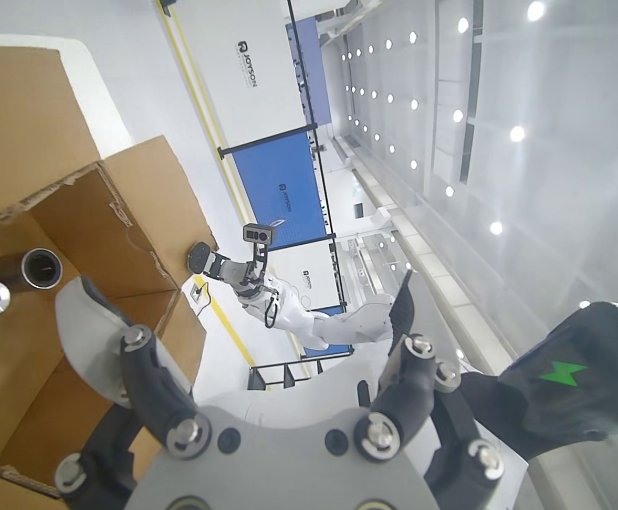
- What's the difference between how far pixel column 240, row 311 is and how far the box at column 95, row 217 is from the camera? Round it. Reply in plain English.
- Compared with the box at column 95, row 217, pixel column 240, row 311 is farther from the lens by 8 feet.
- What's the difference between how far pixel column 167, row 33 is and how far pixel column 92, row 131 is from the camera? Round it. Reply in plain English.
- Compared with pixel column 92, row 131, pixel column 167, row 33 is farther from the lens by 5 feet.
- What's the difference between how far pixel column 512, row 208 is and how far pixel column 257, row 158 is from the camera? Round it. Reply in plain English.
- Compared with pixel column 257, row 158, pixel column 512, row 208 is farther from the lens by 4 feet.
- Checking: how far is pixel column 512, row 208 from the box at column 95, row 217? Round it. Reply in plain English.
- The estimated distance from the box at column 95, row 217 to pixel column 512, row 208 is 18 feet.
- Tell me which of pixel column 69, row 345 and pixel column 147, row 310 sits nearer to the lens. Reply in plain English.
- Between pixel column 69, row 345 and pixel column 147, row 310, the one closer to the camera is pixel column 69, row 345.
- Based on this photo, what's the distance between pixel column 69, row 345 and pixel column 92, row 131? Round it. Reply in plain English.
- The segment joining pixel column 69, row 345 and pixel column 92, row 131 has a length of 2 feet.
